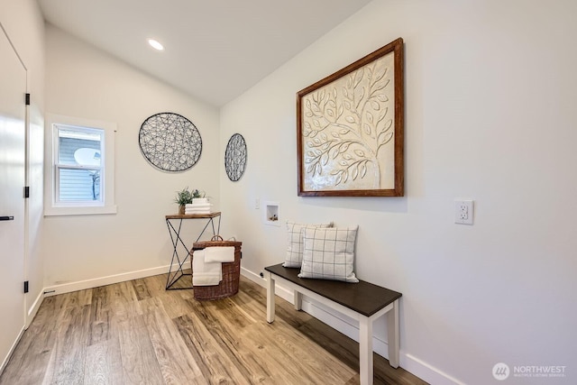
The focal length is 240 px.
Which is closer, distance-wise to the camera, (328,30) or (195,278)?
(328,30)

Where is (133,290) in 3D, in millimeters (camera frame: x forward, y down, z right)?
(2721, 1133, -1782)

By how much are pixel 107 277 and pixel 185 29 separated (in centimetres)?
295

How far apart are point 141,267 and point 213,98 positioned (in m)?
2.55

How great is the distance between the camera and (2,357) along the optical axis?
1.49 metres

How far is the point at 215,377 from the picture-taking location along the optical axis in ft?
4.74

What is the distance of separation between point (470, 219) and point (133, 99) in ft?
12.3

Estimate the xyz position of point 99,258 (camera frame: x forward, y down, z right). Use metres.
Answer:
(2.88, 0.80, -2.31)

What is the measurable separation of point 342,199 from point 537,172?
3.58ft

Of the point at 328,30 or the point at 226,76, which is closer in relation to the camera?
the point at 328,30

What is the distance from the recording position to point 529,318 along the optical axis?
1073mm

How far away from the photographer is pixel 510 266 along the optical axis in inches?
44.0

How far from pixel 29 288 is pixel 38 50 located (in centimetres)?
222

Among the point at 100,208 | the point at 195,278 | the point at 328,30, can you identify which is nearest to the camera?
the point at 328,30

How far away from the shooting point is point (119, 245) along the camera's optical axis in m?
3.00

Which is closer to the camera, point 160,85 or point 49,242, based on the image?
point 49,242

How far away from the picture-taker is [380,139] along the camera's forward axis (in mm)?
1593

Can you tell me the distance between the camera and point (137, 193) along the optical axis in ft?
10.2

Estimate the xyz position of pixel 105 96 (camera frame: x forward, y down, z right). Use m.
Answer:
(2.91, -1.18, -2.25)

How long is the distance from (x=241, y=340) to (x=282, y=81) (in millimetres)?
2421

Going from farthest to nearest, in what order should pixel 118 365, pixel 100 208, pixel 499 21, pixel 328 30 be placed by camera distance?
pixel 100 208
pixel 328 30
pixel 118 365
pixel 499 21

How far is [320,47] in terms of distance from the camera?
2.07 metres

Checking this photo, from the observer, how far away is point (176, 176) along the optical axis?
338 centimetres
